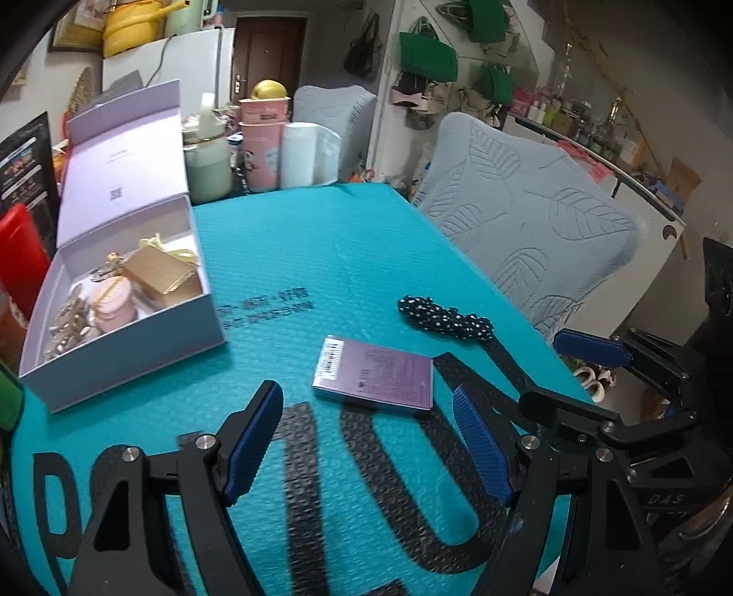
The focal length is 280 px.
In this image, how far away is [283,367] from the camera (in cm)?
22.0

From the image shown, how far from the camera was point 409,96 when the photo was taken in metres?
1.462

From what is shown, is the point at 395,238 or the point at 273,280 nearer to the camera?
the point at 273,280

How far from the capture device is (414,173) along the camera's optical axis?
2.029 m

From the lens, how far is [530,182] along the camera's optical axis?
0.371 m

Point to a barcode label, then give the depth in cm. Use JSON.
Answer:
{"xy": [330, 359], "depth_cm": 21.4}

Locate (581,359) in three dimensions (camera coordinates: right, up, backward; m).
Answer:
(0.146, -0.033, -0.146)

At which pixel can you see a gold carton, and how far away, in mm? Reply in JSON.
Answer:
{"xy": [161, 275], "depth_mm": 214}

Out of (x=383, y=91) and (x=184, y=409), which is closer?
(x=184, y=409)

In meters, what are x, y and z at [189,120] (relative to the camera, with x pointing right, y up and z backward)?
(-0.284, 0.308, -0.313)

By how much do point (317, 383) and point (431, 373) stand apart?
0.297 ft

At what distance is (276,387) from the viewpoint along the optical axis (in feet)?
0.358

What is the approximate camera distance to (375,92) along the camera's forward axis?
1.631 m

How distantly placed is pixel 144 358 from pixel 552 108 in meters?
1.882

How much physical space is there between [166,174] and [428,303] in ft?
1.259

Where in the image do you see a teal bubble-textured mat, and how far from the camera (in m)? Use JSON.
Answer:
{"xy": [321, 257], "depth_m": 0.328}

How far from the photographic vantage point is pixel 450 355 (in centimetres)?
25.5

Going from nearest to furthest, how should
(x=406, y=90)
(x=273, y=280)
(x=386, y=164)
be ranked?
(x=273, y=280), (x=406, y=90), (x=386, y=164)

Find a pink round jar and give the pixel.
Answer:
(115, 305)

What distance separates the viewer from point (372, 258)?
1.118 ft

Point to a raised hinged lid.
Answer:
(122, 160)

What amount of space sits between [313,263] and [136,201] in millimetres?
268
